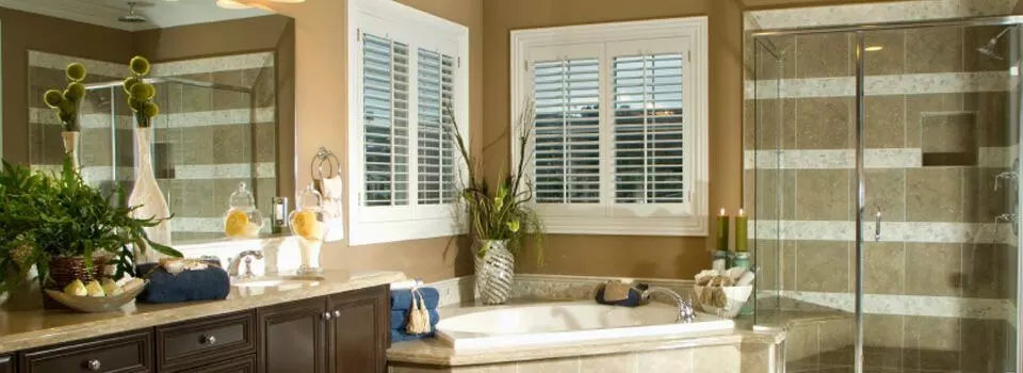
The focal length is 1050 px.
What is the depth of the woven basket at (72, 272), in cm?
280.5
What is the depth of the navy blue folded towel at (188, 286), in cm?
305.7
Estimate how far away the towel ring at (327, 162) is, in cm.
438.7
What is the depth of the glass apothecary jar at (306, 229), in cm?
394.1
